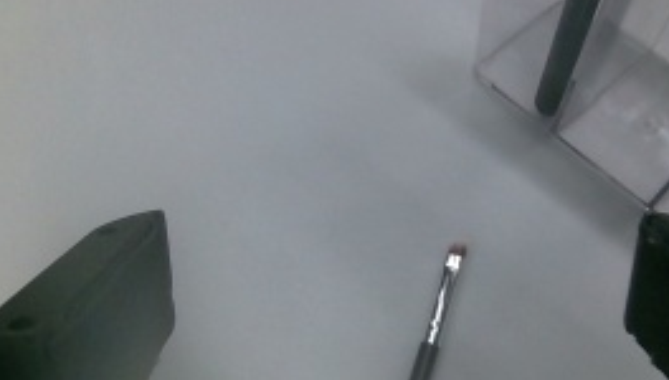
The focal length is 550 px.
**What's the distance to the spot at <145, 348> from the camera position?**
87 millimetres

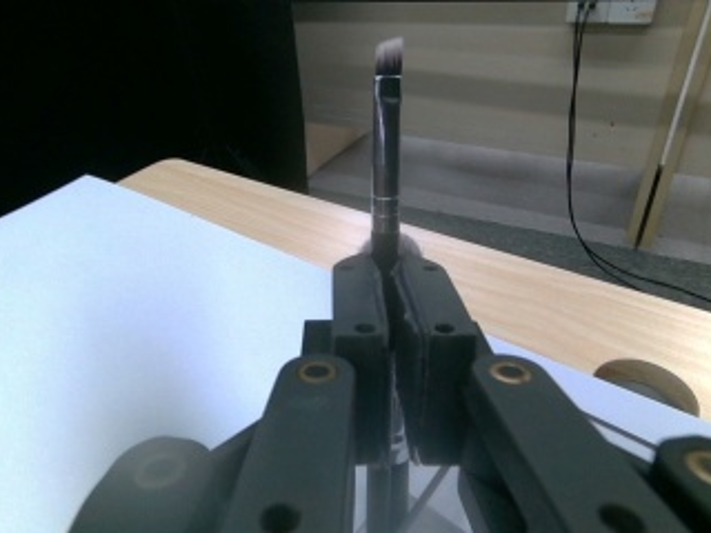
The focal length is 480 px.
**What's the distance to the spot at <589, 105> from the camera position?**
1189 millimetres

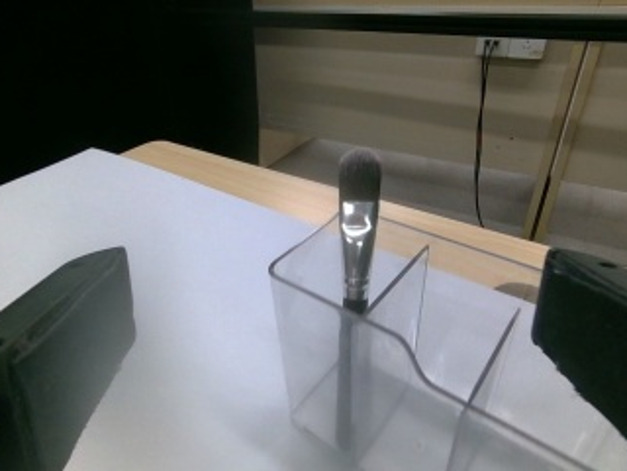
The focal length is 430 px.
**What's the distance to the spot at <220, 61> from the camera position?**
1273 millimetres

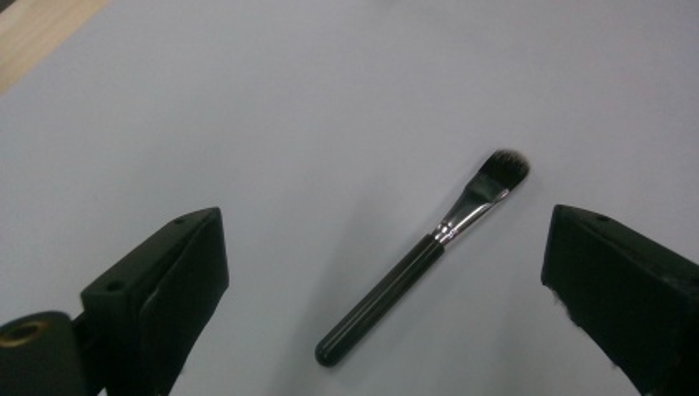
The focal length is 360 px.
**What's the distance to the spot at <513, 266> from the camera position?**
171 millimetres

